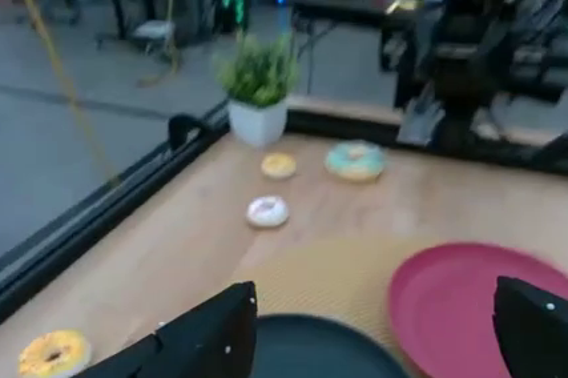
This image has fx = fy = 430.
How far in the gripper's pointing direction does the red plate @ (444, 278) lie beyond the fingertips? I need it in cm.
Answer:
28.9
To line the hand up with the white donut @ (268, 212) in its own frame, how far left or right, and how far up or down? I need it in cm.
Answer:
left by 8.7; down by 11.6
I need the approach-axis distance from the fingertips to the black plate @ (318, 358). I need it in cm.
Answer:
18.6
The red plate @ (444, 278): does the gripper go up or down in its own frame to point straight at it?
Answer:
down
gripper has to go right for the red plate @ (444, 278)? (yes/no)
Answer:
Yes.
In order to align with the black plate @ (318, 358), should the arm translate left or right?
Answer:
left
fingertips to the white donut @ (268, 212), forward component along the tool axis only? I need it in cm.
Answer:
38.5
